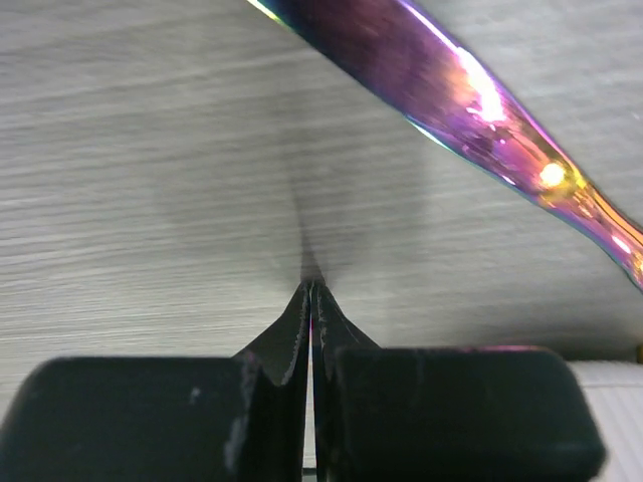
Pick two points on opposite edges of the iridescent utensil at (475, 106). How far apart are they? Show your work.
Physical span: about 2.0 cm
Edge pixels: (445, 146), (496, 79)
Span in the image = sqrt((496 - 445)^2 + (146 - 79)^2) = 84 px
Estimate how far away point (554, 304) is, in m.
0.157
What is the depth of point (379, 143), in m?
0.104
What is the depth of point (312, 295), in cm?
13.2
